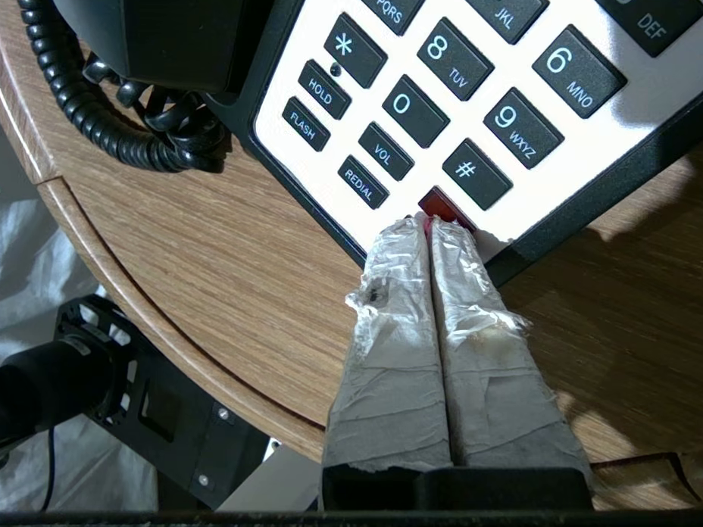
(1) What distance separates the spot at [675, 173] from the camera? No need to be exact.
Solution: Around 0.12 m.
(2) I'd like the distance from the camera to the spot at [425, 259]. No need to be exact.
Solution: Around 0.11 m.
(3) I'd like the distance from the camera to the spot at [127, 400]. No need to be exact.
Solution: Around 0.56 m.
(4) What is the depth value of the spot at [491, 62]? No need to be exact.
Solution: Around 0.09 m.
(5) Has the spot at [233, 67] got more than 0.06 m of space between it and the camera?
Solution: Yes.
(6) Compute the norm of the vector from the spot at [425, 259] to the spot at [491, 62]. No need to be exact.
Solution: Around 0.04 m.
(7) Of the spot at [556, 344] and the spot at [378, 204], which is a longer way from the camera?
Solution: The spot at [556, 344].
